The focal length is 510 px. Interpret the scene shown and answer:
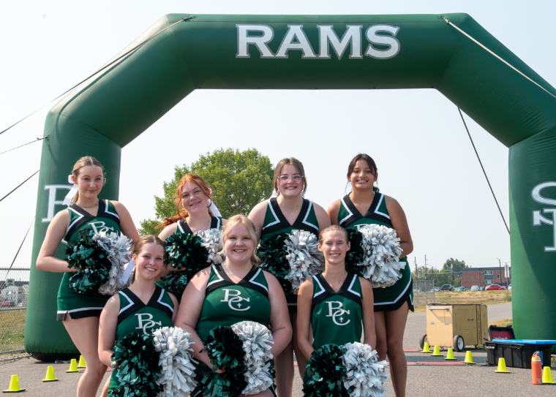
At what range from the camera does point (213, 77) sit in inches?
283

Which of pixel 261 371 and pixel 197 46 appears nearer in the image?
pixel 261 371

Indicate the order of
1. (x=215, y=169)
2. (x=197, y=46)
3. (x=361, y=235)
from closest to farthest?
(x=361, y=235)
(x=197, y=46)
(x=215, y=169)

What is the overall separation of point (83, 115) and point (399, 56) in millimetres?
4434

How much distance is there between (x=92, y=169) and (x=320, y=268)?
5.83 ft

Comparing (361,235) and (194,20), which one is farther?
(194,20)

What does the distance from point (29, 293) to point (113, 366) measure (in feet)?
15.6

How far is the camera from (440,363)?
7.79 metres

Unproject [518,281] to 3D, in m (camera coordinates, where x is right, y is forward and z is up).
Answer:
(3.46, 7.27, -1.19)

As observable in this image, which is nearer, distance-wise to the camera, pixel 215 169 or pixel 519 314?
pixel 519 314

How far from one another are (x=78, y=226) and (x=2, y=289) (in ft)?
24.4

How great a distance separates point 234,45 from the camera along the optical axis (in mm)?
6922

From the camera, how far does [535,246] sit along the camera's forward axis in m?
7.02

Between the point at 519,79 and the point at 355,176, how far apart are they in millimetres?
4177

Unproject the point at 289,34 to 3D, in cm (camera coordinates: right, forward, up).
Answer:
(16, 694, 225)

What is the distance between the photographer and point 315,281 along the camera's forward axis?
3.40 metres

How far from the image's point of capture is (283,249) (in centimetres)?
355

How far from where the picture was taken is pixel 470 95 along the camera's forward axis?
712 centimetres

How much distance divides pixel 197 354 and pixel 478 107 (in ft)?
19.0

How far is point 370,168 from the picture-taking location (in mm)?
4020

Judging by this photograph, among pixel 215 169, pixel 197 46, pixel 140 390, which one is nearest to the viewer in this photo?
pixel 140 390

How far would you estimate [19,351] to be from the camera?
28.9 feet

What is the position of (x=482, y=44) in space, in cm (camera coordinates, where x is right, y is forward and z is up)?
(282, 696, 212)
